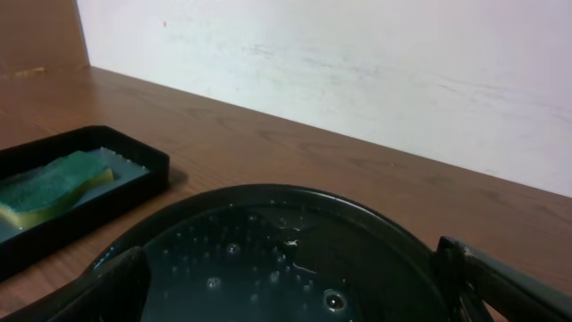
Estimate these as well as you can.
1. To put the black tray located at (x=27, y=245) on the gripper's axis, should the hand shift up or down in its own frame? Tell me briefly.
Move the gripper down.
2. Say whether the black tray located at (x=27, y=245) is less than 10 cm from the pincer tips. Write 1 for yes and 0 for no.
0
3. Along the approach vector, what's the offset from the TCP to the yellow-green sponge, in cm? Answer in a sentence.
Only counting the approach direction, the yellow-green sponge is forward of the fingertip plane by 20.4 cm.
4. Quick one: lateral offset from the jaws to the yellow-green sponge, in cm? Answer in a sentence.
The left/right displacement of the yellow-green sponge relative to the tool tip is 28.0 cm left.
